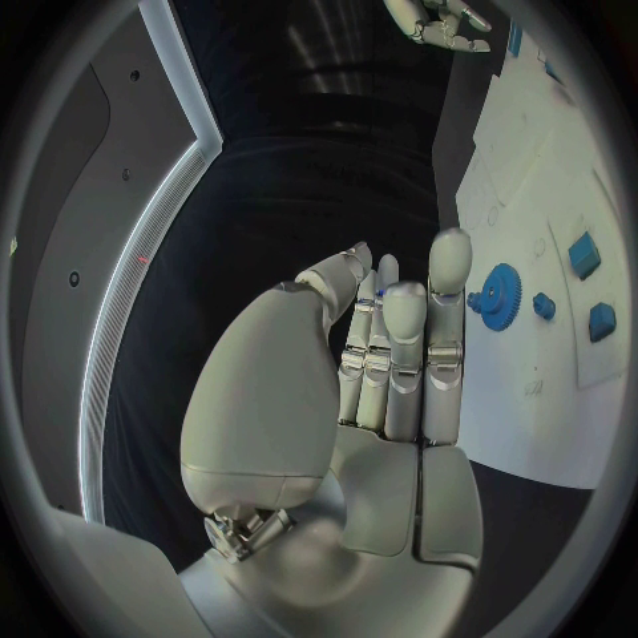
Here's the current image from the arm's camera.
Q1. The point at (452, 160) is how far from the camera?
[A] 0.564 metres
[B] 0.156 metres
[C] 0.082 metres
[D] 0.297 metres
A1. D

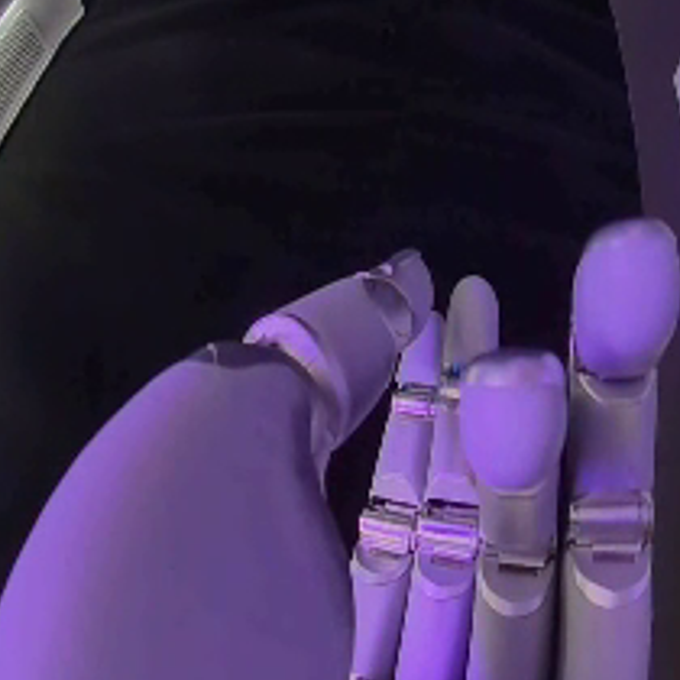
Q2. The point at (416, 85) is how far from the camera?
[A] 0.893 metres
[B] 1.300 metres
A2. A

